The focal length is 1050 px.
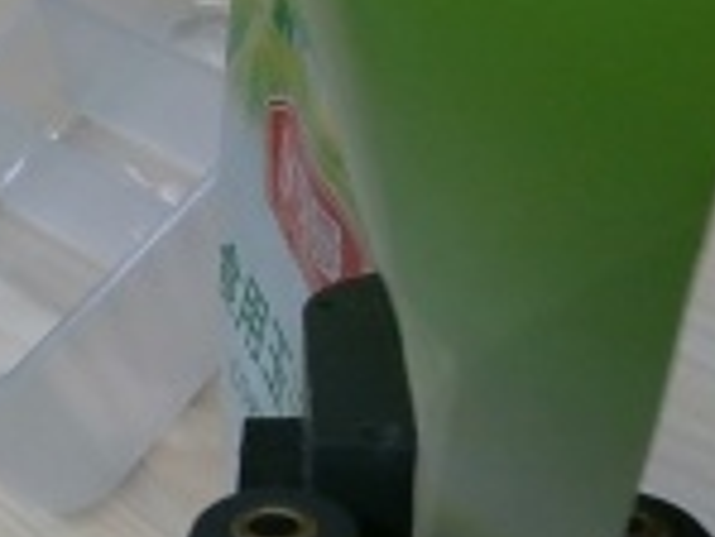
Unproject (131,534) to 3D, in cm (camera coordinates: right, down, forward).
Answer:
(-6.8, 8.0, 30.6)

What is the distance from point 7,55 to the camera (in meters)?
0.369

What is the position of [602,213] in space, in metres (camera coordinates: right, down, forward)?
(0.011, -0.003, 0.050)

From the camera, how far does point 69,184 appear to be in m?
0.388

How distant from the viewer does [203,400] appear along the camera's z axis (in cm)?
33.0

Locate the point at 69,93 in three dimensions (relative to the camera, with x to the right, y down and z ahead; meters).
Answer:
(-0.111, -0.067, 0.397)

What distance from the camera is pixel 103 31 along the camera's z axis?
1.166 feet

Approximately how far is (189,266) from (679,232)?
232mm

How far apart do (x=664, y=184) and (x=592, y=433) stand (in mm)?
15

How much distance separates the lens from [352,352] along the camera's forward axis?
9.0 centimetres

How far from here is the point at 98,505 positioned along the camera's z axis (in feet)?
1.025

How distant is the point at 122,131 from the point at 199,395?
4.76 inches

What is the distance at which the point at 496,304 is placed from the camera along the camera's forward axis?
0.055 meters

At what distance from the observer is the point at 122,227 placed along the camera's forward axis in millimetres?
374

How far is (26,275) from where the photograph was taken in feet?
1.202
